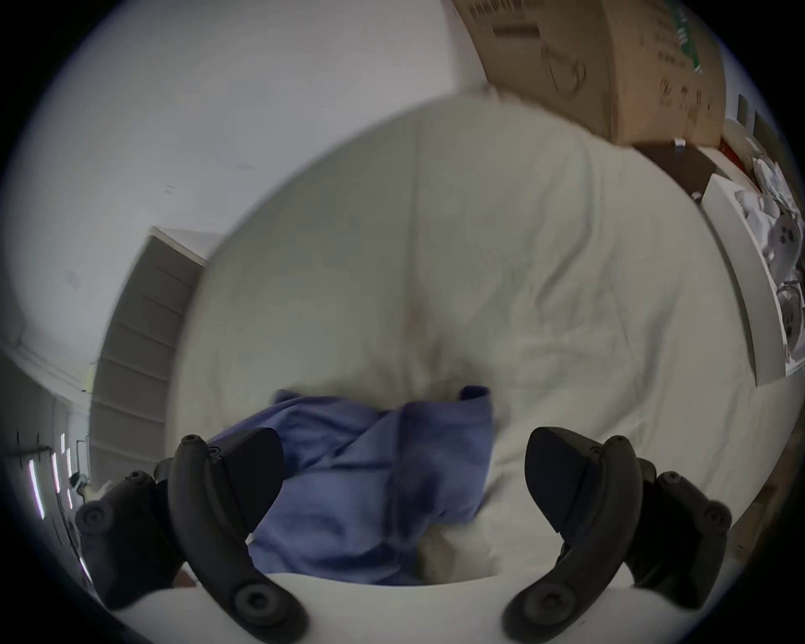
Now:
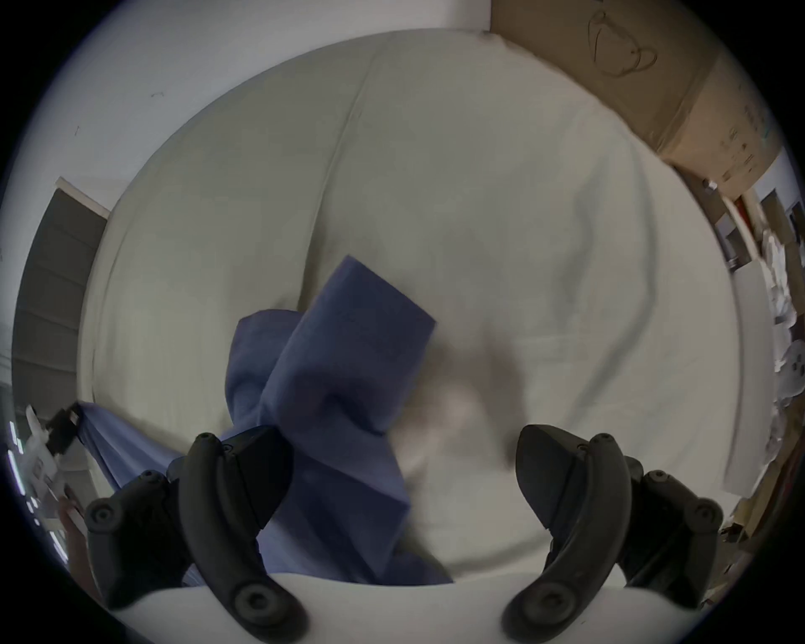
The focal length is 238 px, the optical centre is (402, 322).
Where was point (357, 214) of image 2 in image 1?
[432, 231]
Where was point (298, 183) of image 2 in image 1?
[400, 223]
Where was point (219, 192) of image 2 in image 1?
[351, 232]
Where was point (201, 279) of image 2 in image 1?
[353, 270]
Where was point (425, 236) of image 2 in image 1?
[461, 233]
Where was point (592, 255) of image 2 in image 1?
[540, 221]
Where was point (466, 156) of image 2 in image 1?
[475, 196]
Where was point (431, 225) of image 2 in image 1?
[463, 229]
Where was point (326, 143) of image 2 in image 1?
[408, 202]
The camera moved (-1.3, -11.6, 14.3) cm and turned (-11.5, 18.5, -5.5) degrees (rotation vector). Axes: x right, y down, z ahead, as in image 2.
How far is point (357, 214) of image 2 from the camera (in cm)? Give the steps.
Same point in image 1: (432, 231)
Lens distortion: too large to triangulate
Depth ≈ 12.5 cm
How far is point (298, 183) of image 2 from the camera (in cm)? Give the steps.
Same point in image 1: (400, 223)
Lens distortion: too large to triangulate
Depth ≈ 13.7 cm
